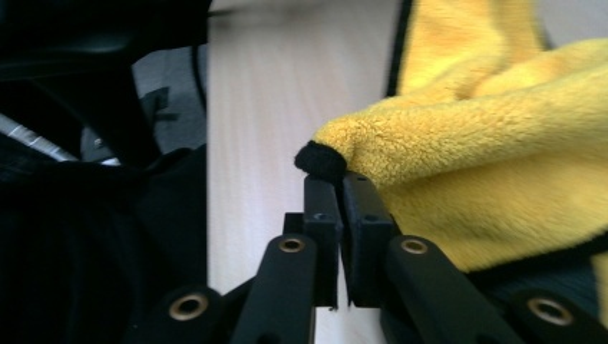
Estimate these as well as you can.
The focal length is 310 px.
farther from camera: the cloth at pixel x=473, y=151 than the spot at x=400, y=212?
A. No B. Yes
A
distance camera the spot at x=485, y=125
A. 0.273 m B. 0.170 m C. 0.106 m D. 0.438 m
C
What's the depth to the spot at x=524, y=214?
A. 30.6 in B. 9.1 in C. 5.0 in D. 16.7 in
C
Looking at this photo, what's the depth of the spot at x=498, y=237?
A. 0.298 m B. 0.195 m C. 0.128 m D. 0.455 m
C
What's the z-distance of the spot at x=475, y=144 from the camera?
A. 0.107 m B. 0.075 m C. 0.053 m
A
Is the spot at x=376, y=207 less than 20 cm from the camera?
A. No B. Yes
B
